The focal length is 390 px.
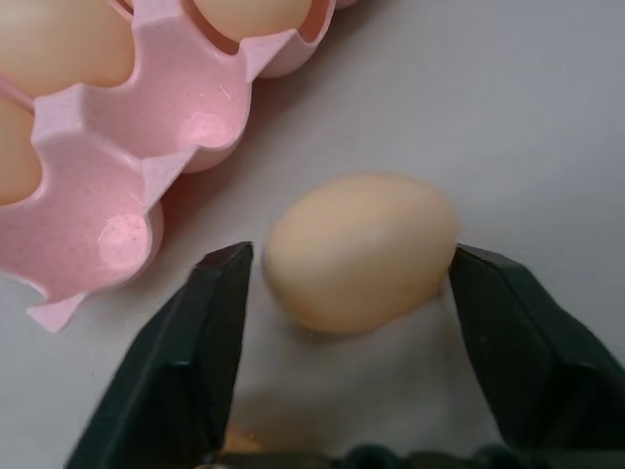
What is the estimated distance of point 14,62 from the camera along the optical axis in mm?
108

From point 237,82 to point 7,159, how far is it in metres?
0.069

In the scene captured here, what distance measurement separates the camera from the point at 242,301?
0.093 m

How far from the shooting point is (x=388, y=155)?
0.410 feet

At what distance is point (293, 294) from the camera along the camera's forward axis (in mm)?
88

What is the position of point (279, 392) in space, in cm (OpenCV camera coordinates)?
(-0.8, 4.0, 9.9)

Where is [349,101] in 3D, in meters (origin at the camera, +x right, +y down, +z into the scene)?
(0.013, -0.049, 0.137)

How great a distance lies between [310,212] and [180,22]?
0.073 metres

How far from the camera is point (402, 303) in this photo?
0.093m

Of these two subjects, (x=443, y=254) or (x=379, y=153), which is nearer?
(x=443, y=254)

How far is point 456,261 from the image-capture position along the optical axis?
9.3 cm

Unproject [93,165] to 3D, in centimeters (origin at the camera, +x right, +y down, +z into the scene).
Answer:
(-6.3, -2.1, 10.9)

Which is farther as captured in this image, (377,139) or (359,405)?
(377,139)

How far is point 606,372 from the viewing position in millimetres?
59

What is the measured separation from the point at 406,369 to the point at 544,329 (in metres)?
0.040

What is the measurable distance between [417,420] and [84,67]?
5.20 inches

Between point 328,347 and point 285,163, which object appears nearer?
point 328,347

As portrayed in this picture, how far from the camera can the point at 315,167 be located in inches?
5.03

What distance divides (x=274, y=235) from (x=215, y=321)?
0.099 ft

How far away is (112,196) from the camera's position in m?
0.115

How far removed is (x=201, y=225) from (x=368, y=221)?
66mm
